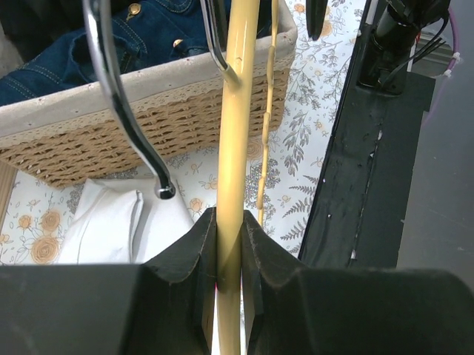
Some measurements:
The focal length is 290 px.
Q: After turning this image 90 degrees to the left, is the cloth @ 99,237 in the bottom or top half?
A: bottom
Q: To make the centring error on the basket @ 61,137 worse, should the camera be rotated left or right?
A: right
